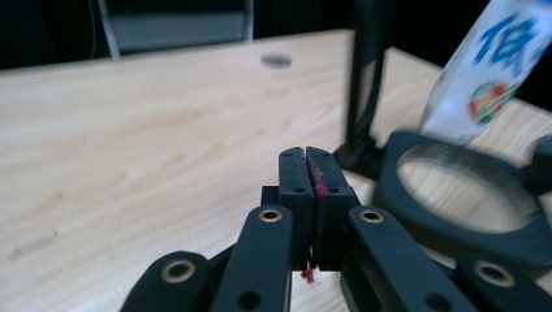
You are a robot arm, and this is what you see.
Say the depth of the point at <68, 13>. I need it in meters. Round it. 1.35
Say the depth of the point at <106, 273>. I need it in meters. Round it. 0.17
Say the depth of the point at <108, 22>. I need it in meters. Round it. 1.31
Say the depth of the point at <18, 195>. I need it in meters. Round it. 0.20
